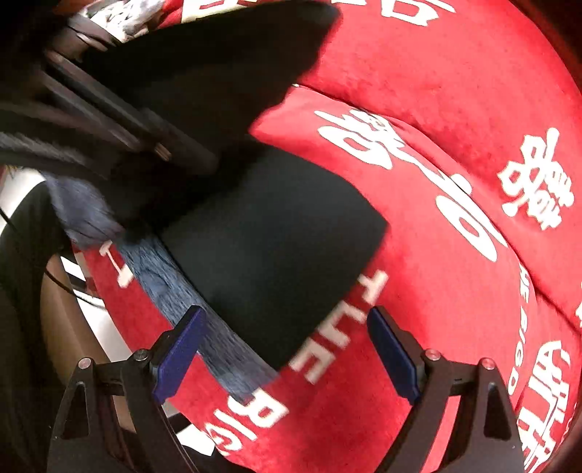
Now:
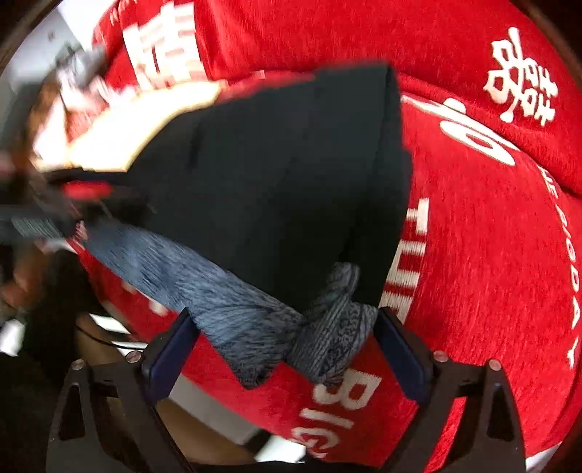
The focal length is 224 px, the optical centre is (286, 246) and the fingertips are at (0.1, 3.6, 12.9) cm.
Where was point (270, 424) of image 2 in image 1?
[188, 413]
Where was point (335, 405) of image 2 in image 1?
[244, 417]
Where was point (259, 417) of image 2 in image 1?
[181, 404]
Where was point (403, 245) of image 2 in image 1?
[344, 306]
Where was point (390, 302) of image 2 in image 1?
[313, 349]
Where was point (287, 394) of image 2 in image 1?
[207, 394]
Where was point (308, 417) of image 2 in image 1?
[219, 418]
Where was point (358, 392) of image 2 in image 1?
[265, 413]
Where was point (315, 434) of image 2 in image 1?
[221, 433]
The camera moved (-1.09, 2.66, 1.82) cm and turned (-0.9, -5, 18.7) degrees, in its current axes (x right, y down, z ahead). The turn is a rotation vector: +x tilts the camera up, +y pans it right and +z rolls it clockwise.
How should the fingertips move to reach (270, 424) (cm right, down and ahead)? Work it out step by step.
In image 1: (188, 413)
Lens distortion: too large to triangulate
Depth ≈ 13.7 cm
Right of the camera ≈ -1.3 cm
Down from the camera ≈ 14.2 cm
Offset = (right, down, depth) - fingertips = (-1.3, 14.2, 13.7) - (0.1, 3.6, 12.9) = (-1.4, 10.6, 0.8) cm
Would the fingertips close on that exact spot? no
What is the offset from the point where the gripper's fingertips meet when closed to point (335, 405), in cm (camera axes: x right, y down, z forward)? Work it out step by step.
In image 1: (244, 417)
Lens distortion: too large to triangulate
Depth ≈ 12.3 cm
Right of the camera ≈ 3.4 cm
Down from the camera ≈ 10.9 cm
Offset = (right, down, depth) - fingertips = (3.4, 10.9, 12.3) - (0.1, 3.6, 12.9) = (3.3, 7.3, -0.6) cm
Would the fingertips close on that exact spot? no
